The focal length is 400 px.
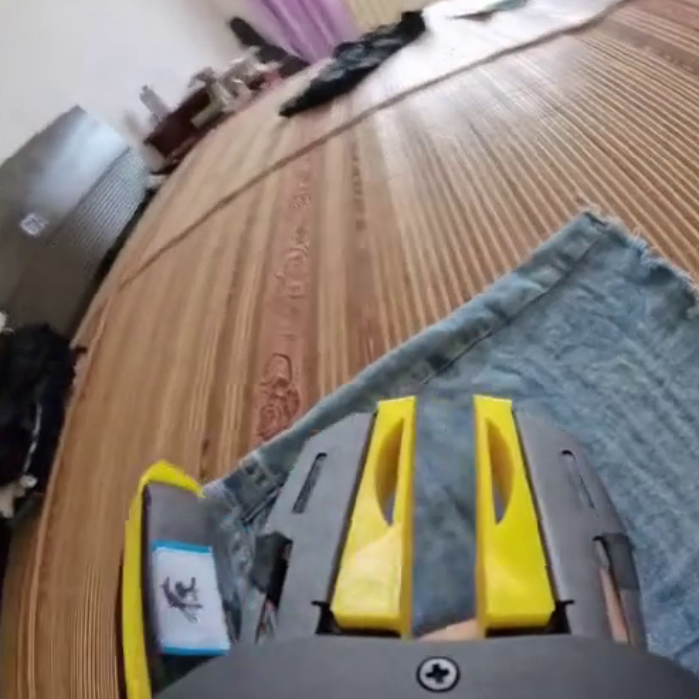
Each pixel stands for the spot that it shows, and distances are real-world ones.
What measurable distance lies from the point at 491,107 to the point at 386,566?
0.560 metres

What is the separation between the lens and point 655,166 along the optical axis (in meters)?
0.262

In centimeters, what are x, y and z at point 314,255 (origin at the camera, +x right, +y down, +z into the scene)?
(-4.5, -11.1, 47.5)

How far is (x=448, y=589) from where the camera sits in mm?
195

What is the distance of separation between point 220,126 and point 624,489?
6.499ft

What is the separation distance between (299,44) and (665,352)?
447.3cm

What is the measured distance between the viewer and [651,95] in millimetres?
309

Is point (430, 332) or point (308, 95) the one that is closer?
point (430, 332)

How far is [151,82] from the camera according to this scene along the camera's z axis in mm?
2122

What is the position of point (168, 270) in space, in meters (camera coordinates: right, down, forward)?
(-0.374, -0.157, 0.777)

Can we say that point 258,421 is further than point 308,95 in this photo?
No

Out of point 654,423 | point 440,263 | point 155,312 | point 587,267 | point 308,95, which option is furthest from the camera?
point 308,95

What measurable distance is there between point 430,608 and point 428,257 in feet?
0.949

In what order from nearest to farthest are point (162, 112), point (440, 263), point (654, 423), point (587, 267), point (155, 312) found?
point (654, 423) < point (587, 267) < point (440, 263) < point (155, 312) < point (162, 112)

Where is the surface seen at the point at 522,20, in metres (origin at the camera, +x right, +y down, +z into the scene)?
(0.317, -0.701, 0.611)

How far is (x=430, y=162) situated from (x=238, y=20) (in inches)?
169.71

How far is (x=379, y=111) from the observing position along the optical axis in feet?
2.069

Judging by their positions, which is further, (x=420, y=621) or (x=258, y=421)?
(x=258, y=421)

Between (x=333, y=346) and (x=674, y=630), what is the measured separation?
0.332 m

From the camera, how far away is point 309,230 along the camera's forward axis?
517 mm

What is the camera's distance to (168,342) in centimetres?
59.5

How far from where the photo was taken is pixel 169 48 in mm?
2373

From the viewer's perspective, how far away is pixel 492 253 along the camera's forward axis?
32.1cm
